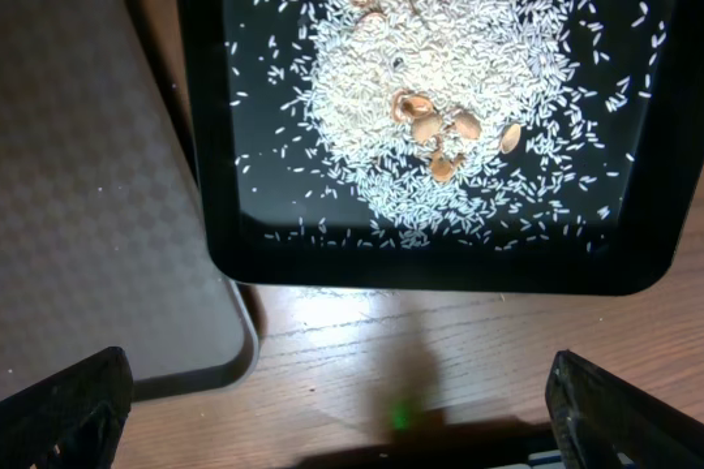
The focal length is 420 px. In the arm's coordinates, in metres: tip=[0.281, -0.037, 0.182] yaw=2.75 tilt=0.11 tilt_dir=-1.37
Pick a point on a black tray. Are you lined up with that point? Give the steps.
Black tray: pixel (664, 129)
Where the gripper would land: (353, 188)
Offset right in the image ≈ 0.177 m
Offset up in the image ≈ 0.042 m
Image right, in the arm's axes = (cos(yaw), sin(yaw)) = (cos(2.75), sin(2.75)) = (-0.924, 0.382)
Image up, in the arm's axes = (-sin(yaw), cos(yaw)) = (-0.382, -0.924)
Move = offset right × image right + offset up × image up = 0.177 × (-0.924, 0.382) + 0.042 × (-0.382, -0.924) = (-0.180, 0.029) m
Target = tip + move = (0.281, -0.037) + (-0.180, 0.029) = (0.101, -0.008) m
Distance to move = √((-0.180)² + 0.029²) = 0.182 m
Lined up (within 0.02 m)? 0.182 ≥ 0.02, so no
